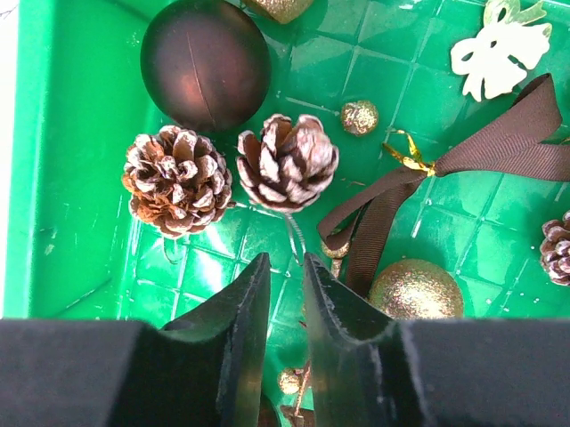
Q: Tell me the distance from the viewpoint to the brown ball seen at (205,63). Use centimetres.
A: 11.4 centimetres
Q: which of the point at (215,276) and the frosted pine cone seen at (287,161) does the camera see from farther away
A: The point at (215,276)
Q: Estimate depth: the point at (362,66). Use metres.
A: 0.147 metres
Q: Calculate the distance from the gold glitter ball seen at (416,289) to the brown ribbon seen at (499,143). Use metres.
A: 0.064 metres
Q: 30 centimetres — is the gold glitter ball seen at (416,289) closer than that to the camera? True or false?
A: True
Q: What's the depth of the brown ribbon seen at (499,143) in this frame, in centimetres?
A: 13.2 centimetres
